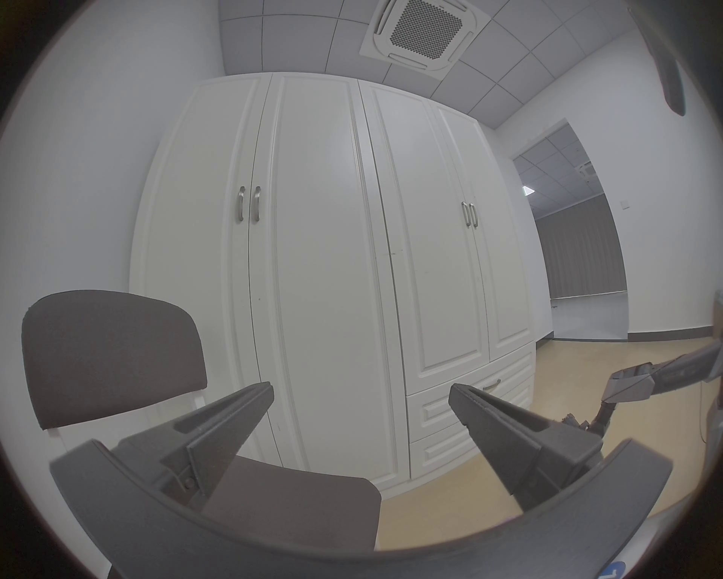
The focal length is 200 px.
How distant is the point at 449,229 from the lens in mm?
669

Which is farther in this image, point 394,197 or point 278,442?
point 394,197

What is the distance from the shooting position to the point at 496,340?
0.690 meters

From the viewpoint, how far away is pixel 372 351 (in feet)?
1.756

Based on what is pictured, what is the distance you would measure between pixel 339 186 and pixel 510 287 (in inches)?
32.48

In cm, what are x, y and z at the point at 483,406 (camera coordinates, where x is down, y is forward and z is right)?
(4.7, 6.3, 4.9)

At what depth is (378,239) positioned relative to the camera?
576 millimetres

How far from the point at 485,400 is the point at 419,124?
1051 millimetres

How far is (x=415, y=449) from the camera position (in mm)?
540

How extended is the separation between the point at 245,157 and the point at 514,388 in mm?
1407

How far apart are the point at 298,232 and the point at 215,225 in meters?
0.237

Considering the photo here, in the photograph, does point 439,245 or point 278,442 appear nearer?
point 278,442

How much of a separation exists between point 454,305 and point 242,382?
68.6 centimetres

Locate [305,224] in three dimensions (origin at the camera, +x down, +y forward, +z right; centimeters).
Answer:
(-18.2, 51.8, -15.4)

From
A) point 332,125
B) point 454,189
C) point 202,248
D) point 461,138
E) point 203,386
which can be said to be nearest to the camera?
point 203,386

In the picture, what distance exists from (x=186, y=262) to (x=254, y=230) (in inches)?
8.17

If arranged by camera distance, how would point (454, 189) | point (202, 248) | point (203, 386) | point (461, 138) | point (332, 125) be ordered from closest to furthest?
point (203, 386)
point (202, 248)
point (332, 125)
point (454, 189)
point (461, 138)

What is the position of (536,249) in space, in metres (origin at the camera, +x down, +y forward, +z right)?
(-0.485, 1.806, 2.083)

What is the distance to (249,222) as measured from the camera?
1.550 ft

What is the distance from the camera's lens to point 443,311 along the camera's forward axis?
620mm

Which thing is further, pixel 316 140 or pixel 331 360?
pixel 316 140

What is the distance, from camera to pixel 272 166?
504 mm

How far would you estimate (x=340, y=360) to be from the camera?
506mm
